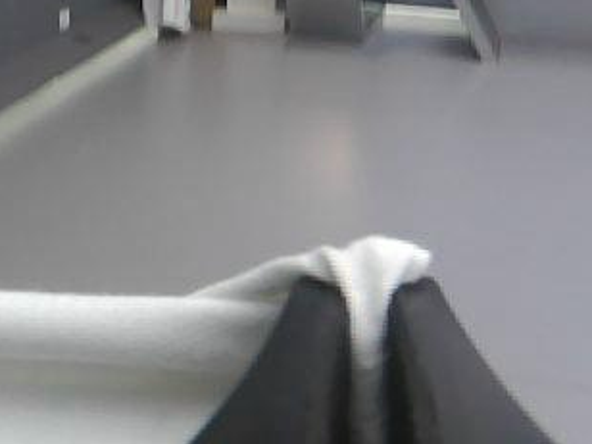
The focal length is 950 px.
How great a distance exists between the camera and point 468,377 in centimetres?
9.7

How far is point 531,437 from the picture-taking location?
0.085m

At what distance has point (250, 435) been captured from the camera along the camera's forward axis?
8.7 centimetres

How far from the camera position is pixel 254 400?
0.094 metres

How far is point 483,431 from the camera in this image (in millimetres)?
85

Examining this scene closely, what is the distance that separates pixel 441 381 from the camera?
0.095 metres
